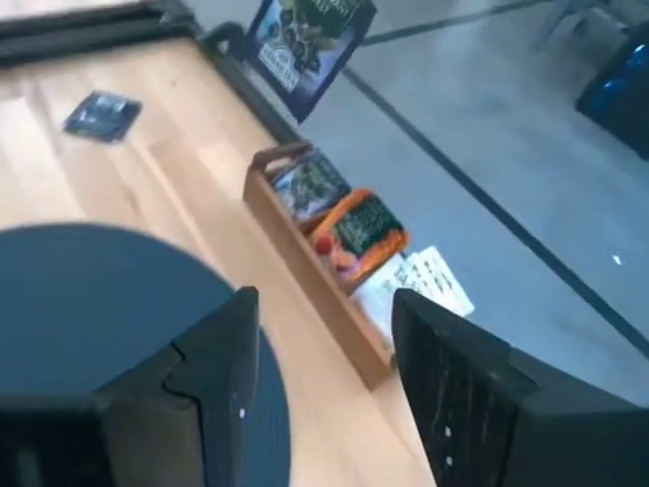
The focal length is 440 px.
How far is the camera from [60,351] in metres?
0.337

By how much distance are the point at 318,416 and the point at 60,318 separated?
231mm

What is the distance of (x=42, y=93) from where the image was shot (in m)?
0.500

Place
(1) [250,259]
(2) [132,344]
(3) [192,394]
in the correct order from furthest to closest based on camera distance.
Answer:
(1) [250,259]
(2) [132,344]
(3) [192,394]

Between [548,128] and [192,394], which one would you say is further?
[548,128]

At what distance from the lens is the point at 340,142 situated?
1.840 meters

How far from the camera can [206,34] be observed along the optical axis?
60.1 centimetres

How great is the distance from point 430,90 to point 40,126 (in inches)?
81.00

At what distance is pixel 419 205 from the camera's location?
5.655ft

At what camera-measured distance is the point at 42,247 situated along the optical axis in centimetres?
38.3

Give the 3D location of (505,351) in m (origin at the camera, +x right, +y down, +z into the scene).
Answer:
(0.029, 0.018, 0.075)

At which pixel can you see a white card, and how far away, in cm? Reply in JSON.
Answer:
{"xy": [426, 278], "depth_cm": 38.6}

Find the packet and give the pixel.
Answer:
[314,37]

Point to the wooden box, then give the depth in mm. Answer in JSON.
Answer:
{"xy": [321, 289], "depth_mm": 406}

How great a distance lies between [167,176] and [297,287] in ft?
0.635

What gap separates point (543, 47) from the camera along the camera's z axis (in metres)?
2.821

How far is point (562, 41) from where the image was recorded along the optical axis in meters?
2.911

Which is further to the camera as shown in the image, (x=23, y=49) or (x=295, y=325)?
(x=23, y=49)

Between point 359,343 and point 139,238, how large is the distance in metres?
0.232

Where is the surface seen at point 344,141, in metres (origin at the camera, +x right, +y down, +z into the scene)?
(0.078, -0.425, 1.844)
